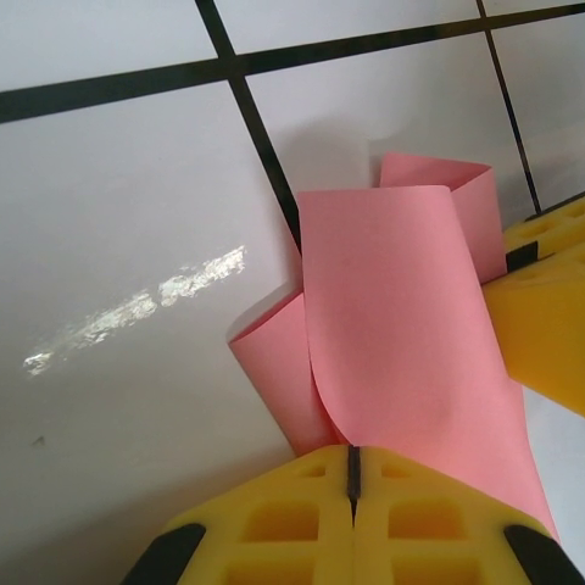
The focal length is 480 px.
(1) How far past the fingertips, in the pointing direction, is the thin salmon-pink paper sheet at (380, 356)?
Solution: 1.3 centimetres.
